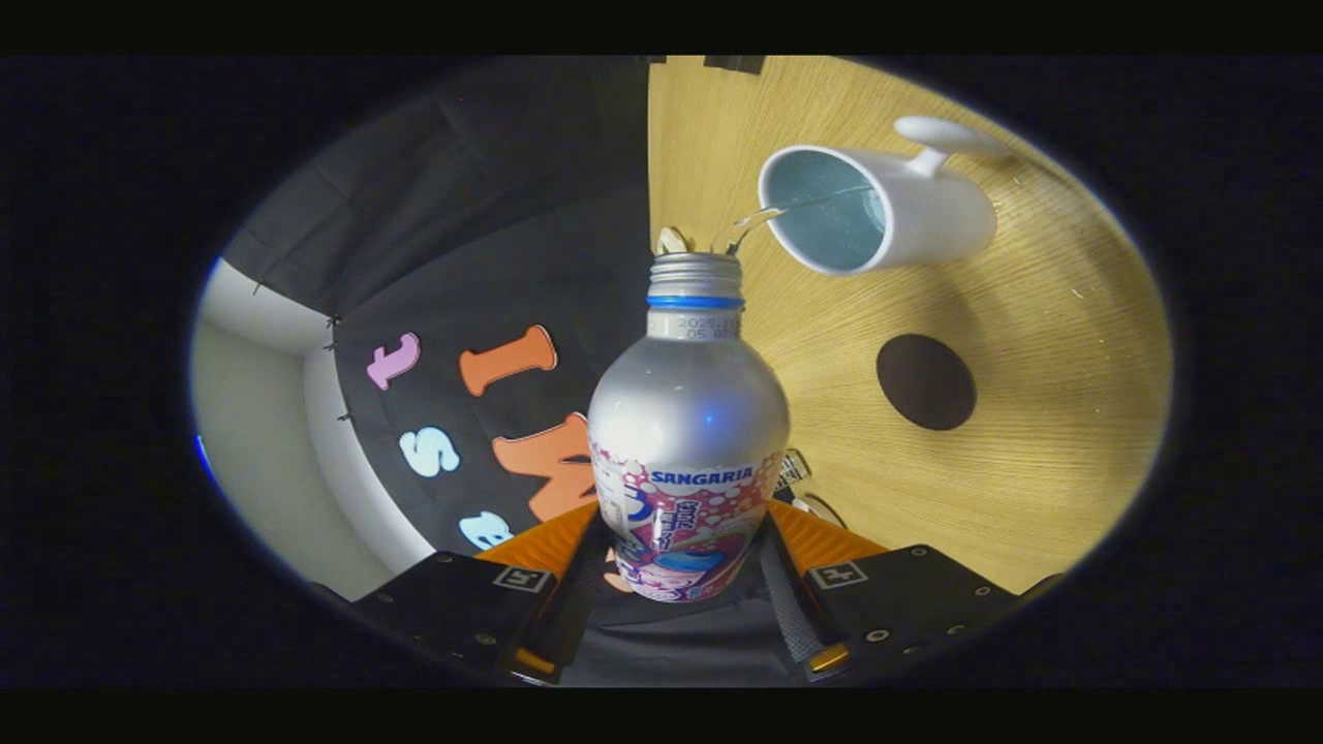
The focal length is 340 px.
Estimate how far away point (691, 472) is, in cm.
8.2
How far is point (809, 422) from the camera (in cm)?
33.3
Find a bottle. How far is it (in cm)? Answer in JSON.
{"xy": [686, 409], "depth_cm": 8.0}
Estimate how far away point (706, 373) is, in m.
0.08
